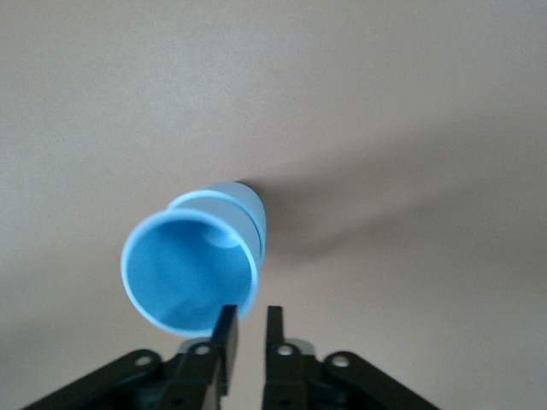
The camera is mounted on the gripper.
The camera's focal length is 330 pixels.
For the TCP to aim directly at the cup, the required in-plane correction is 54 mm left and 7 mm up.
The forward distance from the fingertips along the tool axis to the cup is 101 mm.
